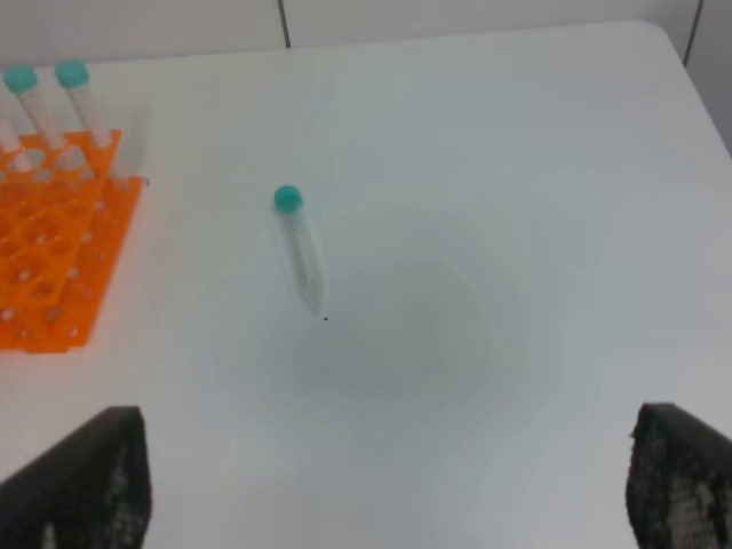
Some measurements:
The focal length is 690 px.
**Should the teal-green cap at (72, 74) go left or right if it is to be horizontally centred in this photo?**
Right.

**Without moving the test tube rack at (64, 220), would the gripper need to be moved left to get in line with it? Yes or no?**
Yes.

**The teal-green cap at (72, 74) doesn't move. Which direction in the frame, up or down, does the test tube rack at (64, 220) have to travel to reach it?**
Up.

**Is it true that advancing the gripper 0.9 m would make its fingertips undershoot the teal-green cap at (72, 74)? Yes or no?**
No.

